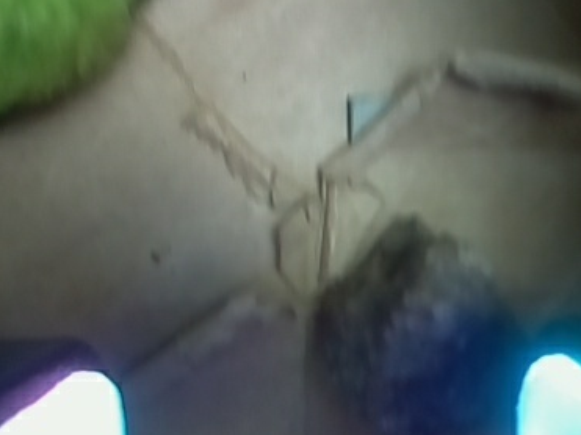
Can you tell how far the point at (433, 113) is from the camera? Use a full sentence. In camera coordinates, the point at (433, 113) has a depth of 91 mm.
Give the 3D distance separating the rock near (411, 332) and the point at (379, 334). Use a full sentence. In the real scene, the rock near (411, 332) and the point at (379, 334) are separated by 5 mm, point to point.
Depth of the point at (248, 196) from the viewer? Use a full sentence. Measured from the camera, the point at (248, 196) is 95 mm away.
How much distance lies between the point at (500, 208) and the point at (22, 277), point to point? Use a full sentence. The straight-line distance between the point at (500, 208) and the point at (22, 277) is 89 mm.
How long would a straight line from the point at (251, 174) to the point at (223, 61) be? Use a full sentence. From the point at (251, 174) to the point at (223, 61) it is 21 mm.
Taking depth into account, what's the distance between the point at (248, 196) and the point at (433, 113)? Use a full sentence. distance from the point at (248, 196) to the point at (433, 113) is roughly 37 mm
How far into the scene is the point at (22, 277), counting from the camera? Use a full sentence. From the viewpoint of this photo, the point at (22, 277) is 90 mm away.
